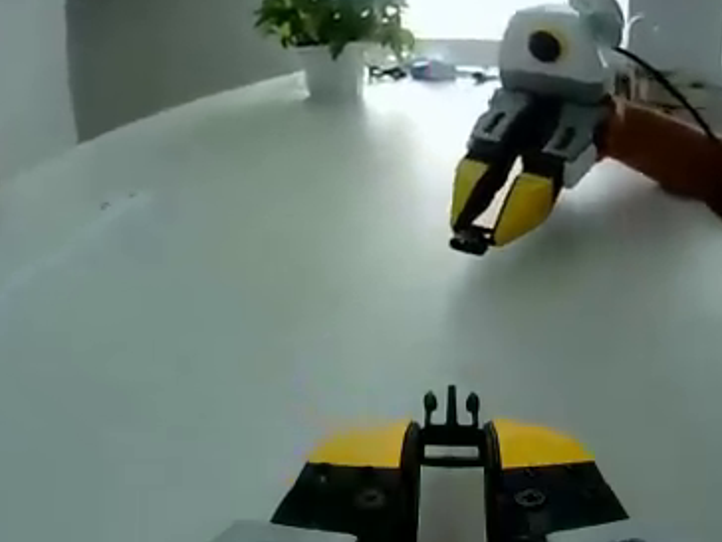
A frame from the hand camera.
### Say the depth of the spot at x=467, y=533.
Roughly 11.6 cm from the viewpoint.

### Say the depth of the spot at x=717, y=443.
Roughly 11.4 cm from the viewpoint.

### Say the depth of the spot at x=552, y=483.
Roughly 6.9 cm from the viewpoint.

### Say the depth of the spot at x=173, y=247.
Roughly 31.3 cm from the viewpoint.

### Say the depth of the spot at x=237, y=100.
Roughly 104.9 cm from the viewpoint.

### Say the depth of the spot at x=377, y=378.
Roughly 18.4 cm from the viewpoint.

